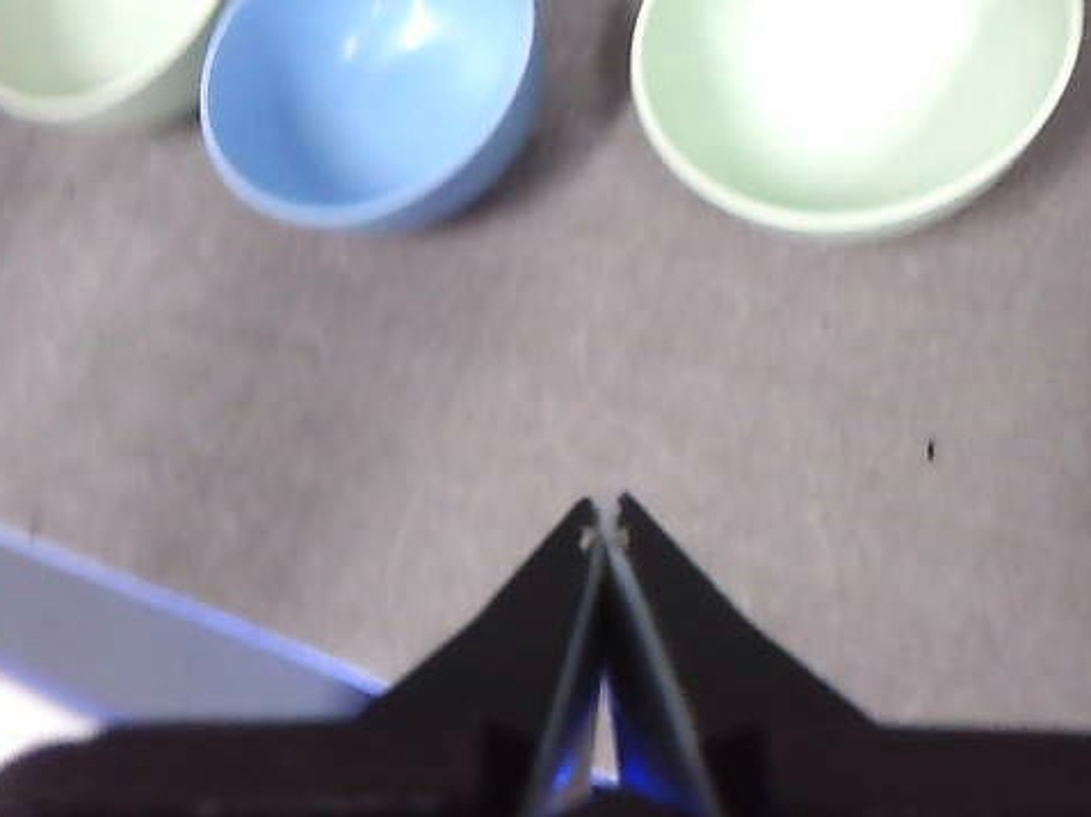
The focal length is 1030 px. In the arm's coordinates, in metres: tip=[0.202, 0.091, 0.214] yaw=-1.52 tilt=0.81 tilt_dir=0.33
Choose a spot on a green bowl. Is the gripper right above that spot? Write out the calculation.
Green bowl: at (859, 26)
Where the gripper would land: (784, 665)
Gap right in the image: about 0.041 m
Gap up in the image: about 0.220 m
Image right, in the arm's axes = (cos(yaw), sin(yaw)) = (cos(-1.52), sin(-1.52)) = (0.051, -0.999)
Image up, in the arm's axes = (-sin(yaw), cos(yaw)) = (0.999, 0.051)
Move = gap right * image right + gap up * image up = 0.041 * (0.051, -0.999) + 0.220 * (0.999, 0.051) = (0.222, -0.030) m
Target = tip + move = (0.202, 0.091) + (0.222, -0.030) = (0.424, 0.061) m
Length of the move = sqrt(0.222^2 + (-0.030)^2) = 0.224 m
Lined up (within 0.02 m)? 0.224 >= 0.02, so no
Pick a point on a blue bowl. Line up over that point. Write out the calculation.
Blue bowl: at (373, 67)
Where the gripper would land: (784, 665)
Gap right in the image: about -0.158 m
Gap up in the image: about 0.241 m
Image right, in the arm's axes = (cos(yaw), sin(yaw)) = (cos(-1.52), sin(-1.52)) = (0.051, -0.999)
Image up, in the arm's axes = (-sin(yaw), cos(yaw)) = (0.999, 0.051)
Move = gap right * image right + gap up * image up = -0.158 * (0.051, -0.999) + 0.241 * (0.999, 0.051) = (0.233, 0.170) m
Target = tip + move = (0.202, 0.091) + (0.233, 0.170) = (0.435, 0.261) m
Length of the move = sqrt(0.233^2 + 0.170^2) = 0.288 m
Lined up before the move (within 0.02 m)? 0.288 >= 0.02, so no
